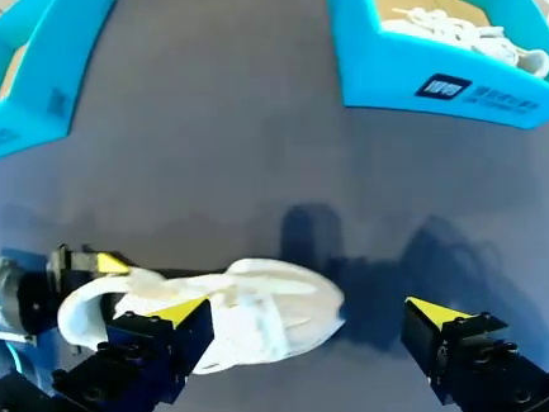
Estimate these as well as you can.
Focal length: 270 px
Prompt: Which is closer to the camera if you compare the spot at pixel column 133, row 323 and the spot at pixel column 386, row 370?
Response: The spot at pixel column 133, row 323.

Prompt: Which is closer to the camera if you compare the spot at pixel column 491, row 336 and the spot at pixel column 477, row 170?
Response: The spot at pixel column 491, row 336.

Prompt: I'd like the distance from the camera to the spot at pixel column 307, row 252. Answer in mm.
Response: 291 mm.

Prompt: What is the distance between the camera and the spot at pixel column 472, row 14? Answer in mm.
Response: 319 mm.

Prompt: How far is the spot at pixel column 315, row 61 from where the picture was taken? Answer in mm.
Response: 313 mm.

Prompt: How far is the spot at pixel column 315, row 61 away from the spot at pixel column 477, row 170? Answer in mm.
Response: 274 mm.

